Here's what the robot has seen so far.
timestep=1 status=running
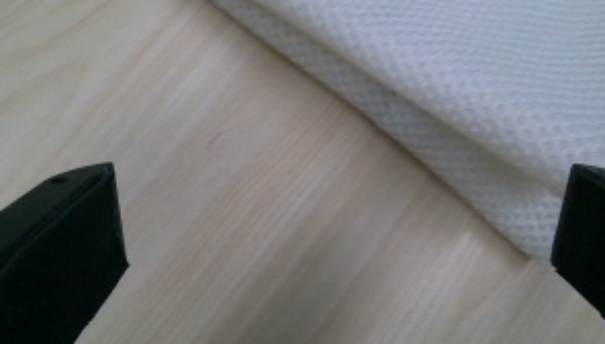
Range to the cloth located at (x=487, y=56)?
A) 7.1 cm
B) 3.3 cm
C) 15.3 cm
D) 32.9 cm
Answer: C) 15.3 cm
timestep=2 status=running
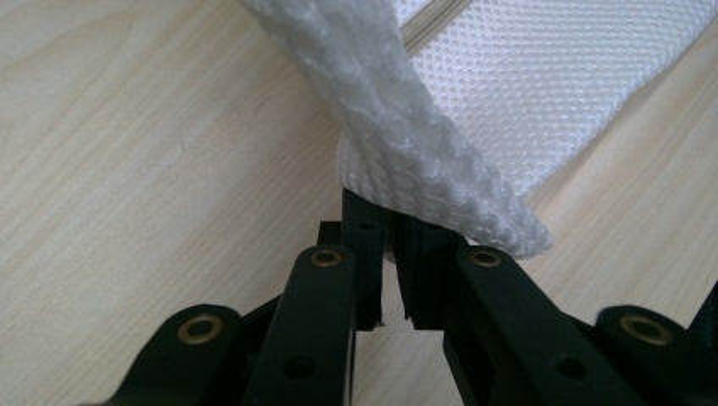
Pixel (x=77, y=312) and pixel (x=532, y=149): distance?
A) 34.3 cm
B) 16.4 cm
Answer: B) 16.4 cm
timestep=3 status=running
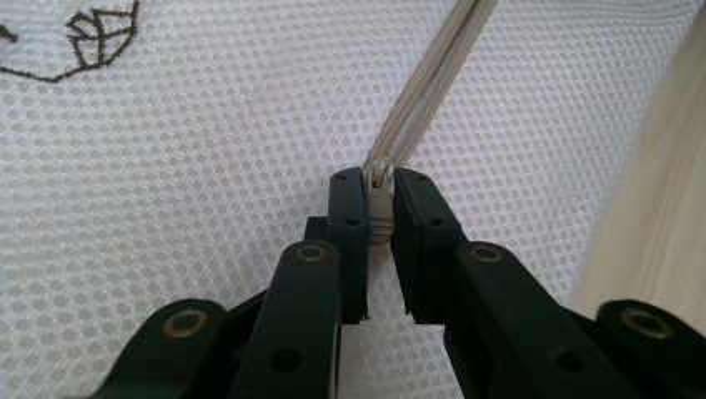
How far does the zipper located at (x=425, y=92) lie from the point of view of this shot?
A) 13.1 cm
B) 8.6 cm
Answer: A) 13.1 cm
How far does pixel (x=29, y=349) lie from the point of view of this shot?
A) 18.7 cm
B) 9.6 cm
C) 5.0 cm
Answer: B) 9.6 cm
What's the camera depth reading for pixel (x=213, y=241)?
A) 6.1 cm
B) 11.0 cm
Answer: B) 11.0 cm
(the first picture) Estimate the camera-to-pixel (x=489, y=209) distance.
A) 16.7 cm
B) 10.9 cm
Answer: A) 16.7 cm
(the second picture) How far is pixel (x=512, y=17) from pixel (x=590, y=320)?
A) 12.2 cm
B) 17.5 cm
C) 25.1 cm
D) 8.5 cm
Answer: A) 12.2 cm
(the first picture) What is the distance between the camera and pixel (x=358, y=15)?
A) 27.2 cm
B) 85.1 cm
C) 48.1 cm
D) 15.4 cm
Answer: D) 15.4 cm
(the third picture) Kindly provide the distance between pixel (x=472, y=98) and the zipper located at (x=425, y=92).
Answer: 1.8 cm
